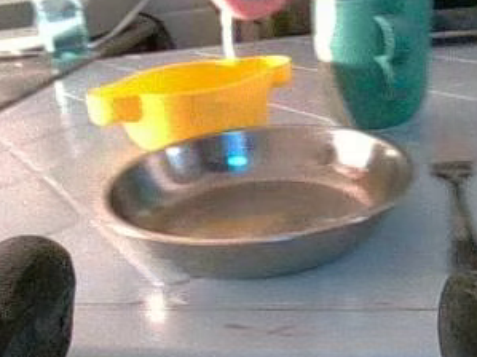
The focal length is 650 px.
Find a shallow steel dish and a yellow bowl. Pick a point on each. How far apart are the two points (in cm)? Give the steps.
Shallow steel dish: at (259, 201), depth ≈ 37.8 cm
Yellow bowl: at (168, 104), depth ≈ 41.6 cm
Difference in the image plane ≈ 8.5 cm
Depth difference = 41.6 − 37.8 = 3.8 cm
Total distance = √(difference in the image plane² + depth difference²) = √(8.5² + 3.8²) = 9.3 cm
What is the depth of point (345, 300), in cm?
28.4
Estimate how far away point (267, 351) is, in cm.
26.0
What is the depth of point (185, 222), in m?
0.366
